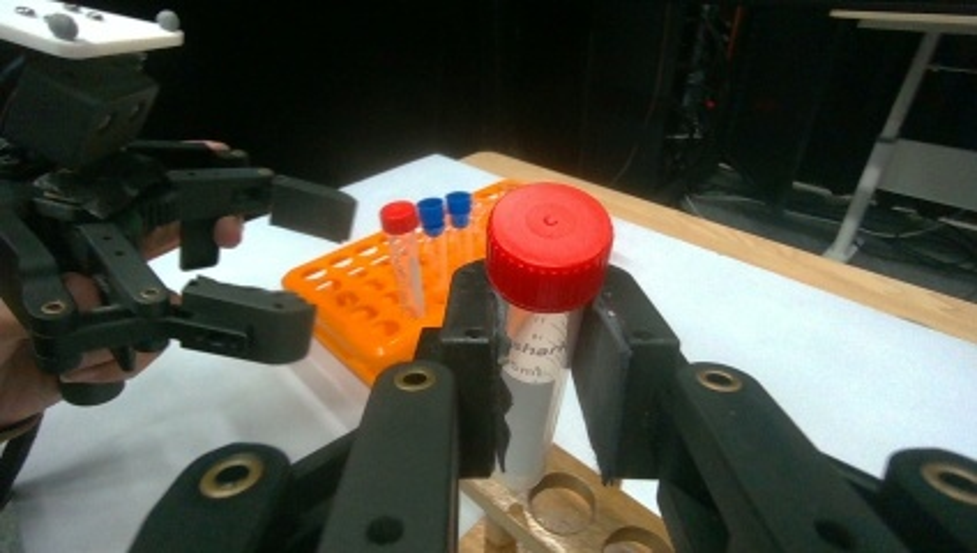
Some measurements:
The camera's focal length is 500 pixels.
Input: Hey, how wide's the red cap at (551,231)? (Unit: mm) A rough figure will do. Use a full sentence.
Output: From the image, the width of the red cap at (551,231) is estimated at 16 millimeters.
Input: How far away does the orange rack sit from the point where this was shot? (Unit: mm) A rough figure will do. Use a full sentence.
Output: The camera sees the orange rack at a depth of 305 millimeters.
